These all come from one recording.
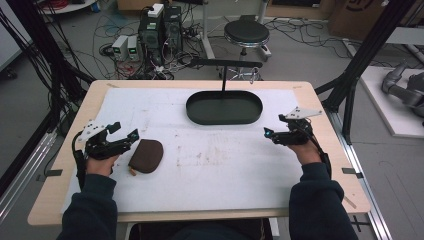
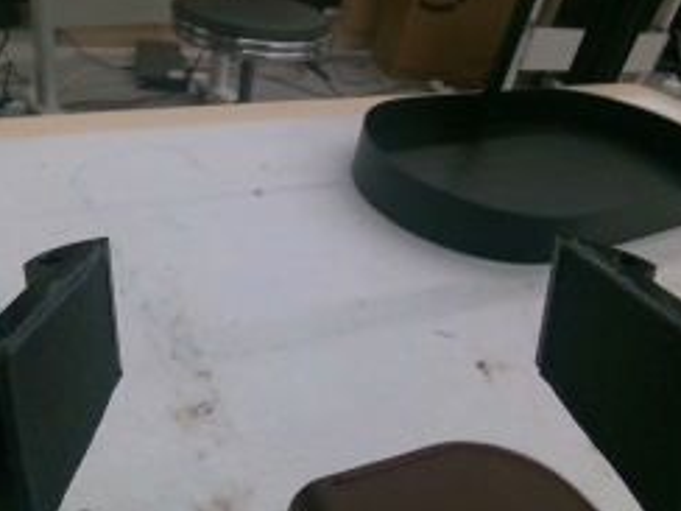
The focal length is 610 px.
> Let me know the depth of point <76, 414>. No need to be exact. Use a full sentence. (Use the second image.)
The picture puts point <76, 414> at a depth of 80mm.
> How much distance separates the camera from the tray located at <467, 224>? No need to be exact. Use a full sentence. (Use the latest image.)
The distance between the lens and the tray located at <467, 224> is 321mm.
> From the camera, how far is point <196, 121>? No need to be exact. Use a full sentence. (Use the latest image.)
Seen from the camera, point <196, 121> lies at a depth of 406mm.
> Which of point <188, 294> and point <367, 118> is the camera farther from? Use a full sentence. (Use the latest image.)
From the camera's viewpoint, the farther of point <188, 294> and point <367, 118> is point <367, 118>.
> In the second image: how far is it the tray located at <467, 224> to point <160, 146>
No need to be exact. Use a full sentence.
The Euclidean distance from the tray located at <467, 224> to point <160, 146> measures 188mm.
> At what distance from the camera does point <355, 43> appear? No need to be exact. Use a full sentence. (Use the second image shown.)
In camera coordinates, point <355, 43> has a depth of 2951mm.
